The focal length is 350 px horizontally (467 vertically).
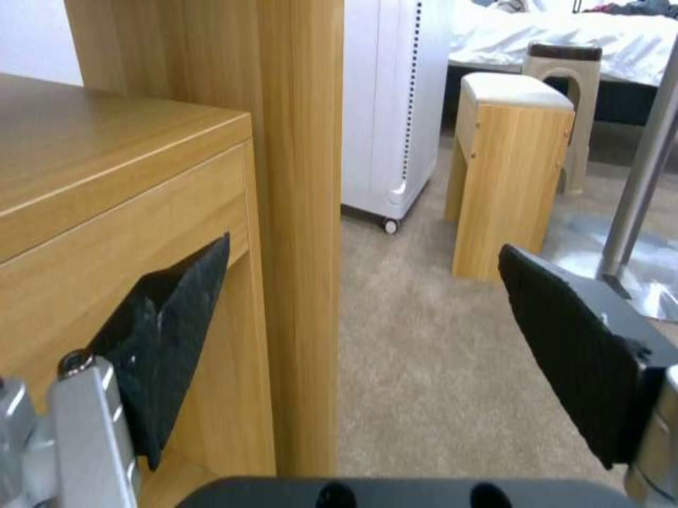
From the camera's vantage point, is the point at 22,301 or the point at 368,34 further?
the point at 368,34

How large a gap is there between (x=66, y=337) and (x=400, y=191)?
3.523ft

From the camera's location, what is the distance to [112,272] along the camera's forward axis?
0.667 ft

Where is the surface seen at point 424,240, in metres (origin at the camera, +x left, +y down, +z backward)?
(-0.316, -0.045, -1.252)

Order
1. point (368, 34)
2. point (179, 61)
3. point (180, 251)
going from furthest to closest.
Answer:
point (368, 34) > point (179, 61) > point (180, 251)

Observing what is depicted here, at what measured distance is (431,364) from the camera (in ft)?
2.666

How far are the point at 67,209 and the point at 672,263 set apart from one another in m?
1.432

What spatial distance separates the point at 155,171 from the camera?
225 mm

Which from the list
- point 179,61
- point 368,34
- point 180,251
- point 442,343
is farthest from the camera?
point 368,34

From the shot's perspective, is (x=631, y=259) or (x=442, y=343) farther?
(x=631, y=259)

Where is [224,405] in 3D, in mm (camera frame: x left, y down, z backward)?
(142, 140, -429)

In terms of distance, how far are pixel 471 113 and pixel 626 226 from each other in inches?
22.50

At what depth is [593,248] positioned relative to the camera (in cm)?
110.4

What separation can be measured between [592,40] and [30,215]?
2.185 metres

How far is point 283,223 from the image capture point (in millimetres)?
414

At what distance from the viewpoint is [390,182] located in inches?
46.43

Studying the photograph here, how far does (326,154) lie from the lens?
365 mm

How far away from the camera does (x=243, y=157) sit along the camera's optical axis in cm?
30.3

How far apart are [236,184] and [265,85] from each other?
11.1cm

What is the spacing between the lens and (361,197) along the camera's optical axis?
1.252 meters

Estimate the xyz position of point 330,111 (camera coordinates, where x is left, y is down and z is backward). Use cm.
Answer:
(0.7, -11.0, -34.9)

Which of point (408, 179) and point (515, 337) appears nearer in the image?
point (515, 337)

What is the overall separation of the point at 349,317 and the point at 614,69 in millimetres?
1705
